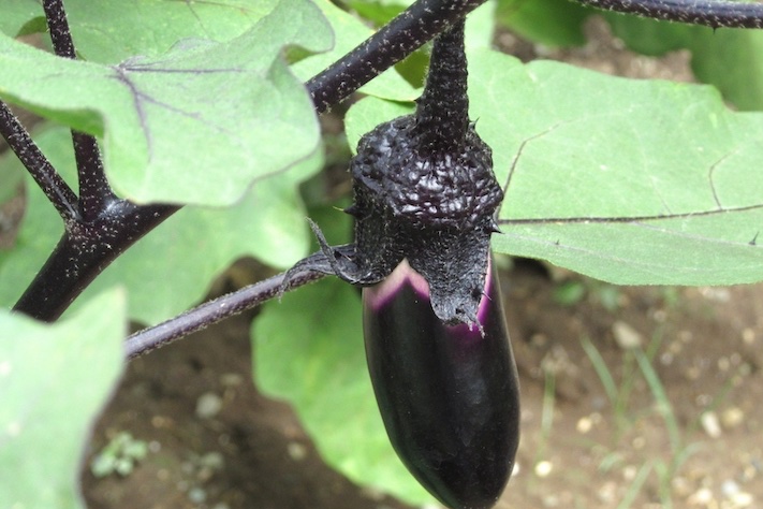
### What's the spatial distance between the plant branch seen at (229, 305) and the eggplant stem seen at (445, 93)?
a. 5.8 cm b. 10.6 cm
b.

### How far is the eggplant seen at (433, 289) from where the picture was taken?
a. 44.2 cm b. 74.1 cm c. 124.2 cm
a.

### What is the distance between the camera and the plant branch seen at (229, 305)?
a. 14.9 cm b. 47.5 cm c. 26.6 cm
b.

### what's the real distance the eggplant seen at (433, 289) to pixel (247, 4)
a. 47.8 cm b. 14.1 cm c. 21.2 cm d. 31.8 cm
b.

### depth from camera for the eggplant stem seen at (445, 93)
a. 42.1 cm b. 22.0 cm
a.

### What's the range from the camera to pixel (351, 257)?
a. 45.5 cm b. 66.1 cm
a.

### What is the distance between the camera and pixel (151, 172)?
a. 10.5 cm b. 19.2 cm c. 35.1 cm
c.

